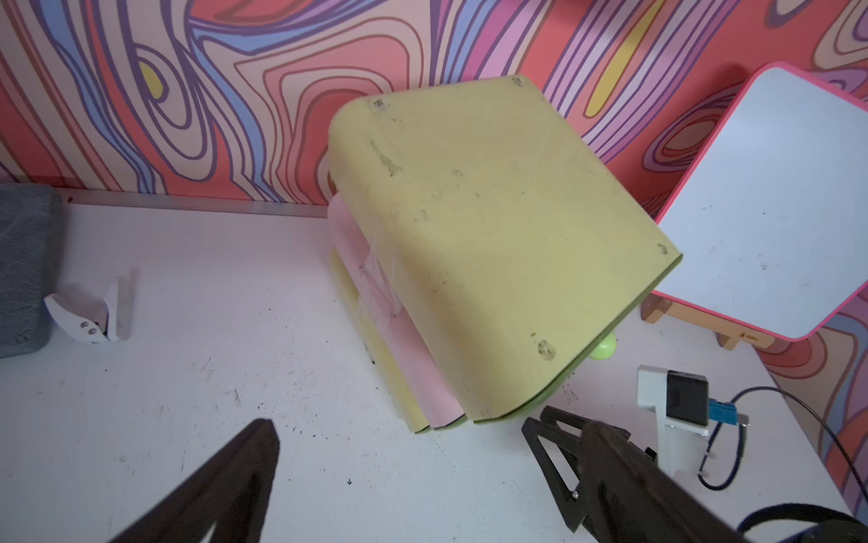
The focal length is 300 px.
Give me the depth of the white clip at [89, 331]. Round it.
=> 27 centimeters
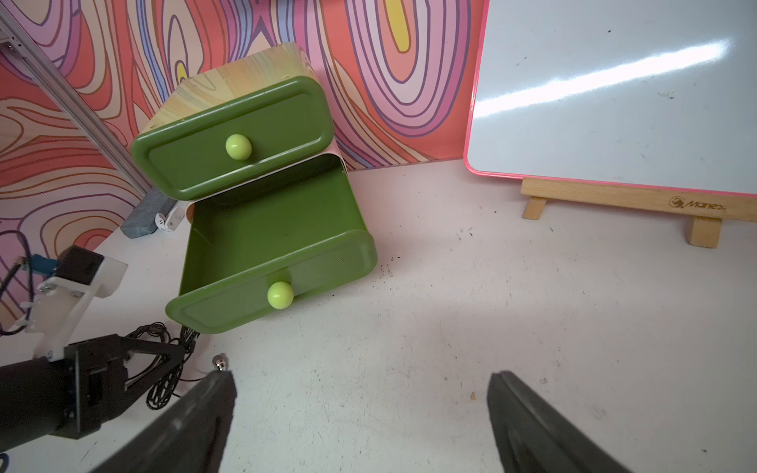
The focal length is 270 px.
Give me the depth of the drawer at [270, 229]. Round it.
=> 36 centimeters
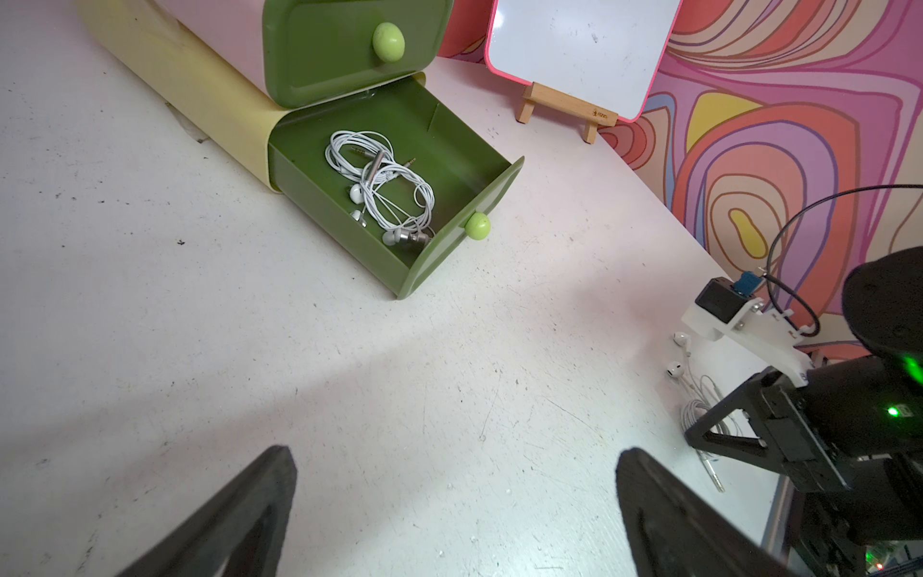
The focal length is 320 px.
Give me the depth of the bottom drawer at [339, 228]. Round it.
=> 24 centimeters
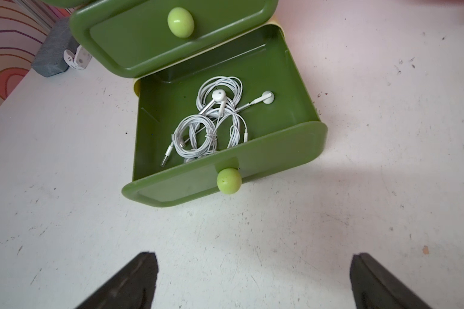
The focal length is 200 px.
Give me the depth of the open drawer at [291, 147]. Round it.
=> 18 centimeters
